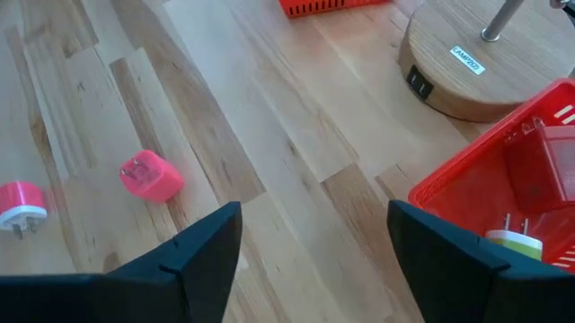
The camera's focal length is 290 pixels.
Seen from the camera, of the spot at pixel column 330, row 92 and the spot at pixel column 412, row 237 the further one is the spot at pixel column 330, row 92.
Seen from the camera, of the spot at pixel column 157, row 110 and the spot at pixel column 234, row 261 the further one is the spot at pixel column 157, row 110.
Seen from the camera, of the spot at pixel column 461, row 147 and the spot at pixel column 125, row 75 the further one is the spot at pixel column 125, row 75.
By my estimate, the spot at pixel column 162, row 118 is 30.3 cm from the camera.
